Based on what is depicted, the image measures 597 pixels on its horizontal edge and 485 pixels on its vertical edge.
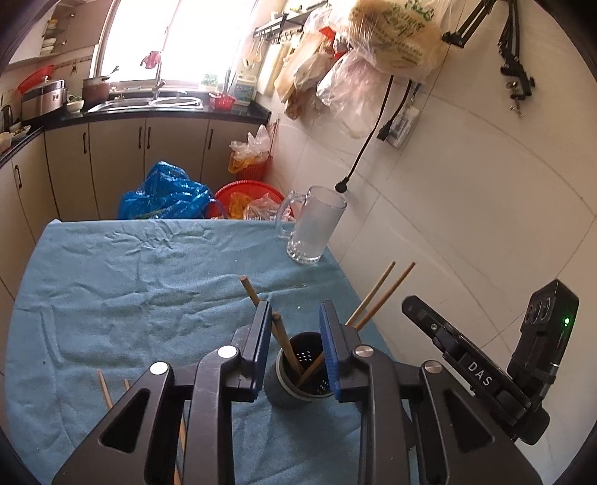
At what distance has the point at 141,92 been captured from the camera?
105.7cm

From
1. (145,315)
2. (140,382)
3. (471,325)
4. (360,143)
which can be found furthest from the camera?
(360,143)

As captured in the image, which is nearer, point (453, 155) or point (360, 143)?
point (453, 155)

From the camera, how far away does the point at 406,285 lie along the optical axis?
49.8 cm

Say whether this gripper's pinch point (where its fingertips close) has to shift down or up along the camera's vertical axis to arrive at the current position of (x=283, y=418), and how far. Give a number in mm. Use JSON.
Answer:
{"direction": "down", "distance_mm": 191}

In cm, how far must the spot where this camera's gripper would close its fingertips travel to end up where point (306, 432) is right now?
23.8

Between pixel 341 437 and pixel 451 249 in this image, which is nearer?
pixel 341 437

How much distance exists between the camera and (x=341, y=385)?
0.067 meters

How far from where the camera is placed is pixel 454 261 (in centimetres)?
39.0

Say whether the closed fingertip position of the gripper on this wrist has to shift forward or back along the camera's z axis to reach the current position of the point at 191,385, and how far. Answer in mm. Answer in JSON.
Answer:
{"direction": "back", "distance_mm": 68}

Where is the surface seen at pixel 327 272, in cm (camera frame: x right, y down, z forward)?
(6.6, 5.0, 49.5)

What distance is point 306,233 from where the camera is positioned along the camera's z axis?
0.457 meters

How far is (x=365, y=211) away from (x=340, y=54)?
0.489m

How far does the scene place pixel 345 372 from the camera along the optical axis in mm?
73

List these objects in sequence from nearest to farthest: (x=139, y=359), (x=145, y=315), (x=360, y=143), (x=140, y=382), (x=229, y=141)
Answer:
(x=140, y=382) < (x=139, y=359) < (x=145, y=315) < (x=360, y=143) < (x=229, y=141)

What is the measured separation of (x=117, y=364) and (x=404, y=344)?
0.593m

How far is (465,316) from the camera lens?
0.359 meters

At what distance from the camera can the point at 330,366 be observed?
0.081 metres

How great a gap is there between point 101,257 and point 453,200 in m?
0.694

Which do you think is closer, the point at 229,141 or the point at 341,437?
the point at 341,437

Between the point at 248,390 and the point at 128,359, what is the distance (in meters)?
0.284

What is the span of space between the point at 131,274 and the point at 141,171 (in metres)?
1.074

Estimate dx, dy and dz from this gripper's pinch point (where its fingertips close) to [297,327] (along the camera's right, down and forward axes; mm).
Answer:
(2, 97, 237)

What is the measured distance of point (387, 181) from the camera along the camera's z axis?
53.4 centimetres

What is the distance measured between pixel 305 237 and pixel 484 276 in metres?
0.375

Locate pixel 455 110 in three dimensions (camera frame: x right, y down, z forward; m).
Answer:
(0.339, -0.296, 0.334)

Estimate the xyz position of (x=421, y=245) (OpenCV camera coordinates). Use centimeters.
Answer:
(28.0, -0.8, 46.2)
